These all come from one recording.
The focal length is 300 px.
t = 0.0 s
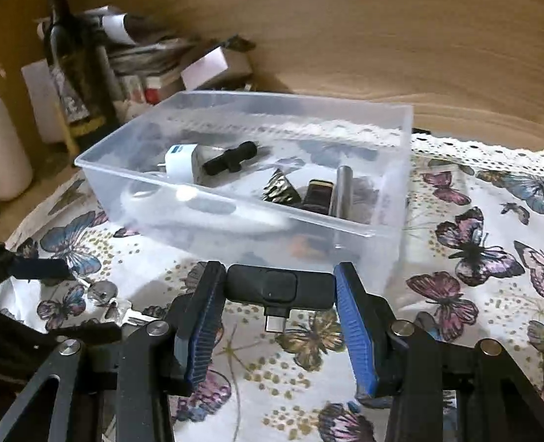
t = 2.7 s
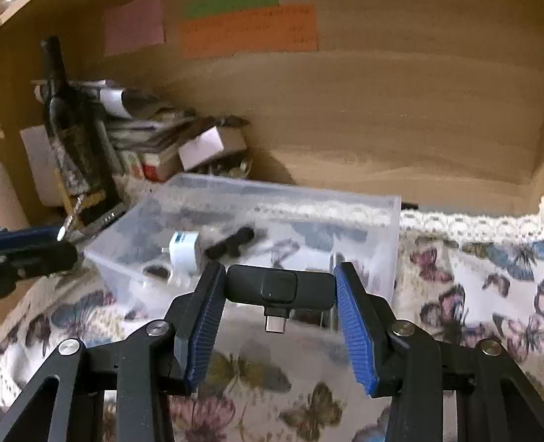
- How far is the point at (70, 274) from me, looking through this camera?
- 32.4 centimetres
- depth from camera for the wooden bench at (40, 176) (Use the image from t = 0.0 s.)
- 38.8 centimetres
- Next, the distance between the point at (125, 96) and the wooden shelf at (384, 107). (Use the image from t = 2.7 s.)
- 34.1 centimetres
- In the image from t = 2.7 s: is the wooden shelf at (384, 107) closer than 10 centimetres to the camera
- no
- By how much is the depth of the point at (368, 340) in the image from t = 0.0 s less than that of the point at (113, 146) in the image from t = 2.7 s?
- 30.7 centimetres
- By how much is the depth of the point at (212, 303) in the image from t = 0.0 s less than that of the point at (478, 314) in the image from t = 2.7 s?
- 12.5 centimetres
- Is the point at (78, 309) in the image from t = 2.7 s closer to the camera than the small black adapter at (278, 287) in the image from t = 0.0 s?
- no
